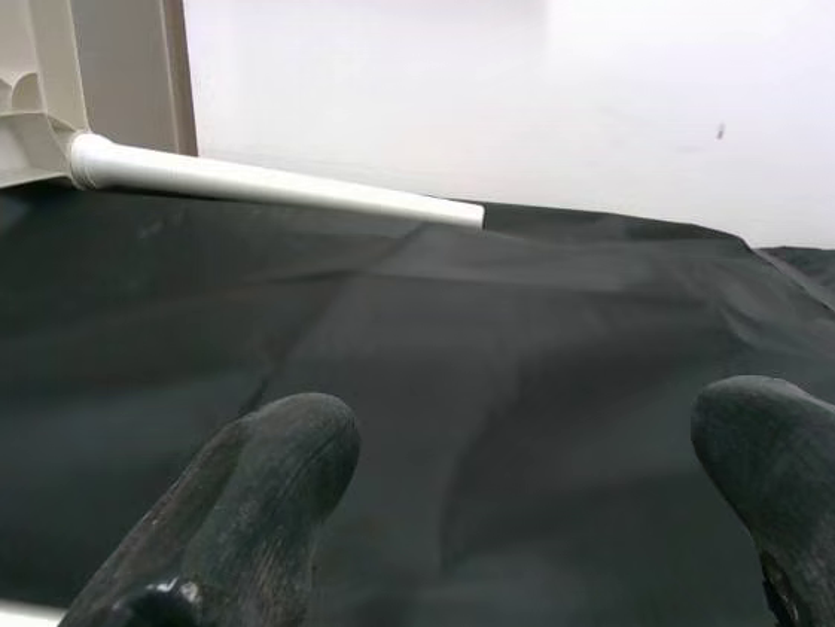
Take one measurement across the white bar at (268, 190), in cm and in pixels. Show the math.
Real size ≈ 36.1 cm
Edge pixels: (69, 157), (480, 225)
Size in pixels = √((480 − 69)² + (225 − 157)²) = 417 px
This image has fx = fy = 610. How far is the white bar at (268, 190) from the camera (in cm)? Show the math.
Depth = focal length × real size / size in pixels = 610 × 36.1 / 417 = 52.8 cm
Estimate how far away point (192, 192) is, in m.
0.535
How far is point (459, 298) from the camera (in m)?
0.332
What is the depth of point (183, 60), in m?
0.589
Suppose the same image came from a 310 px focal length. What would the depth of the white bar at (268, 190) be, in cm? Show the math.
Depth = focal length × real size / size in pixels = 310 × 36.1 / 417 = 26.8 cm
